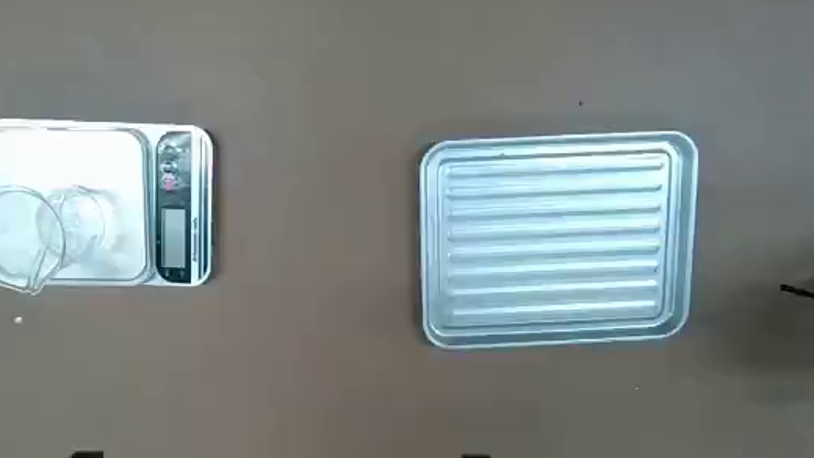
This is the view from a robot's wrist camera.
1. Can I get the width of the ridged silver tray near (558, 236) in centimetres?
25.6 cm, roughly.
